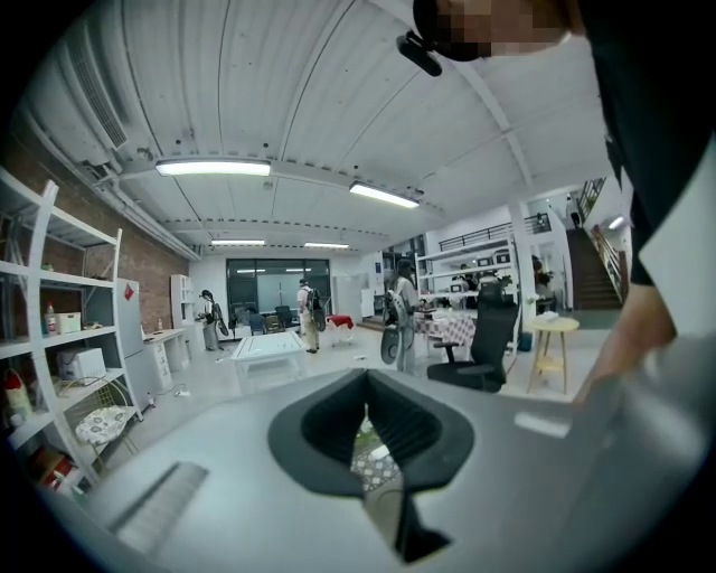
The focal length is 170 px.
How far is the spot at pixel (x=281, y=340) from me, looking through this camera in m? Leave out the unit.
1.49
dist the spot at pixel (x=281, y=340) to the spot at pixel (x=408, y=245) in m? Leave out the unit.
5.72
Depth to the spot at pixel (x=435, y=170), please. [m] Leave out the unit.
2.11
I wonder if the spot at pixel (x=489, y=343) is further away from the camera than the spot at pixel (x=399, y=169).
Nope
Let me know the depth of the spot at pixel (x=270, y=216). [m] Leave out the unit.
3.07
